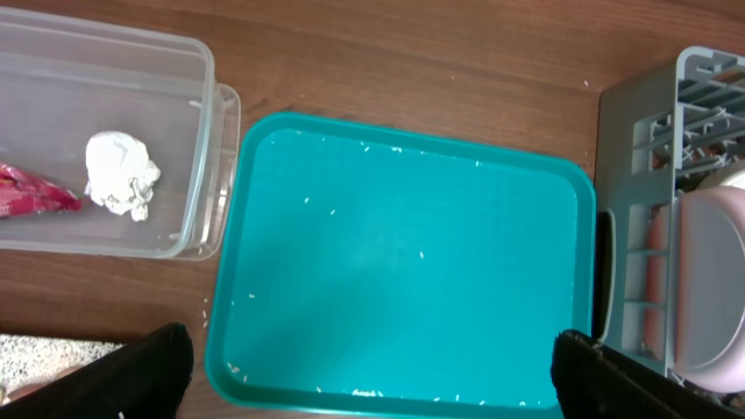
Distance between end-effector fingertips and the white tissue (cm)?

It measures 35.3 cm.

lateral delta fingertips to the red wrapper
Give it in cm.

Around 31.7 cm left.

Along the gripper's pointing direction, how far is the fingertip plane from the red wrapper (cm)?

Around 24.4 cm forward.

